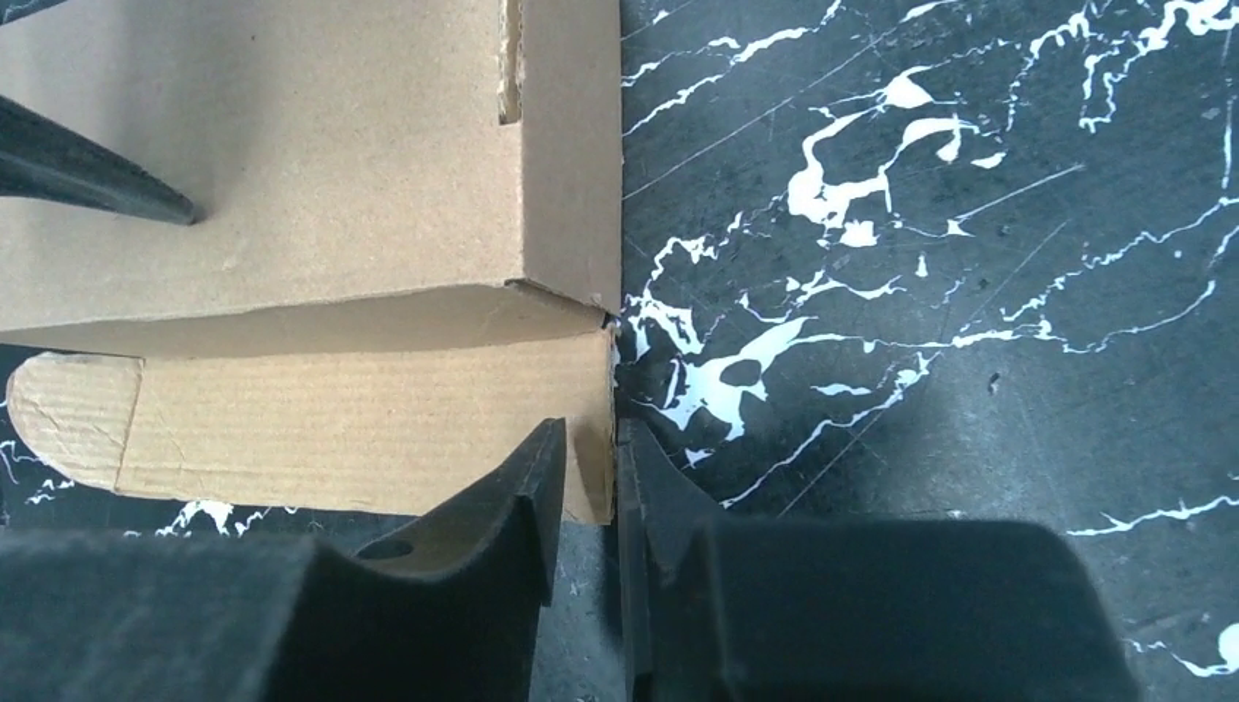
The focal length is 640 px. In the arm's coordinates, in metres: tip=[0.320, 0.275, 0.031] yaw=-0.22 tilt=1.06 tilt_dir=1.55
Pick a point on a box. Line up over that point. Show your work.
Box: pixel (354, 328)
Spot straight below the gripper: (604, 433)
Offset right in the picture: about -0.054 m
Offset up in the picture: about 0.026 m
Picture right, in the arm's axes = (cos(yaw), sin(yaw)) = (cos(-0.22), sin(-0.22)) = (0.976, -0.218)
Picture up, in the arm's axes = (-sin(yaw), cos(yaw)) = (0.218, 0.976)
Move = offset right * picture right + offset up * picture up = -0.054 * (0.976, -0.218) + 0.026 * (0.218, 0.976) = (-0.047, 0.037) m
Goal = tip + move = (0.320, 0.275) + (-0.047, 0.037) = (0.273, 0.312) m
Length of the move = sqrt((-0.047)^2 + 0.037^2) = 0.060 m
Lined up before moving (within 0.02 m)? 0.060 >= 0.02, so no
